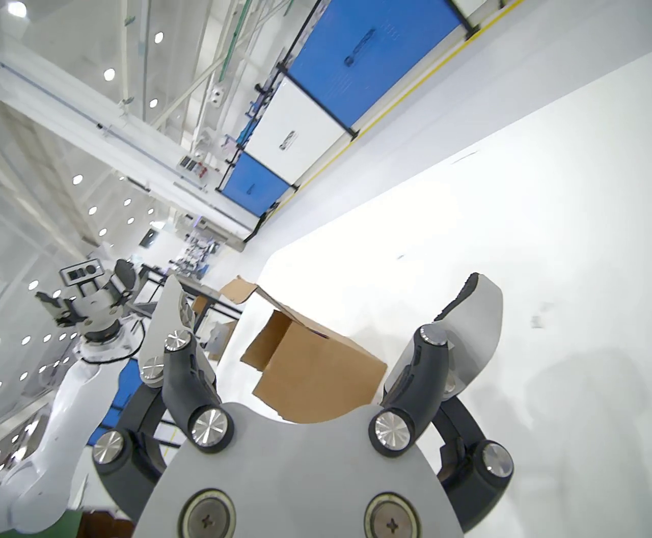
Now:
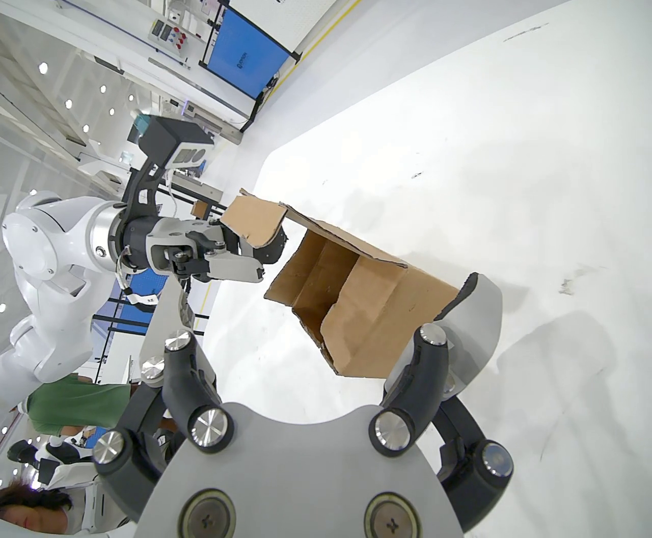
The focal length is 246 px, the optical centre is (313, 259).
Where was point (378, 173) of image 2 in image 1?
[370, 260]
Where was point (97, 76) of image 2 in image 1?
[124, 191]
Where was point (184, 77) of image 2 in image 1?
[201, 198]
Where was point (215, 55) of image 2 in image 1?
[229, 184]
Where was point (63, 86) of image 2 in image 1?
[91, 196]
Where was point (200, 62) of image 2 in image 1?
[217, 188]
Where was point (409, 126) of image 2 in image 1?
[391, 224]
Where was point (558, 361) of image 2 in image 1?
[547, 386]
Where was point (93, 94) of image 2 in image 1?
[117, 205]
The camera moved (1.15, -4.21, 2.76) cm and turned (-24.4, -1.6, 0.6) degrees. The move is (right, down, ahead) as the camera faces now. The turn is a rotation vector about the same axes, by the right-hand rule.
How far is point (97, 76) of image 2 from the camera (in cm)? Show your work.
Same point in image 1: (124, 191)
Lens distortion: too large to triangulate
Depth by eye ≈ 361.7 cm
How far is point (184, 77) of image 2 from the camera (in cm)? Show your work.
Same point in image 1: (201, 198)
Lens distortion: too large to triangulate
Depth by eye ≈ 330.7 cm
